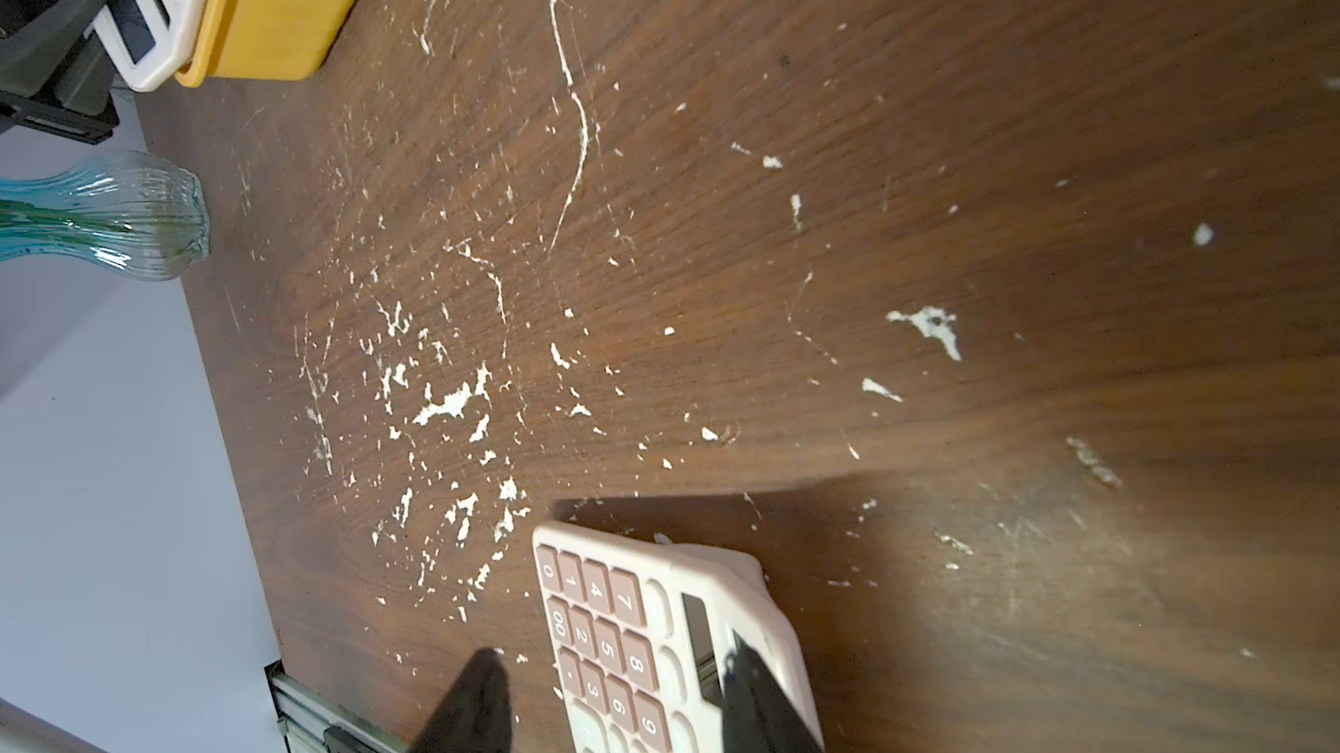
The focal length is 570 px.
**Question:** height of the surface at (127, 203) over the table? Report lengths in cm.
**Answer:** 5.6

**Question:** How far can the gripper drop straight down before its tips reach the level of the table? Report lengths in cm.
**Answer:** 9.5

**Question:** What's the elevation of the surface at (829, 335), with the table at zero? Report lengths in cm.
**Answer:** 0.0

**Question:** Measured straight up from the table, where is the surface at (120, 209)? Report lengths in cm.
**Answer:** 6.2

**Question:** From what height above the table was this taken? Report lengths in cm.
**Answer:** 15.3

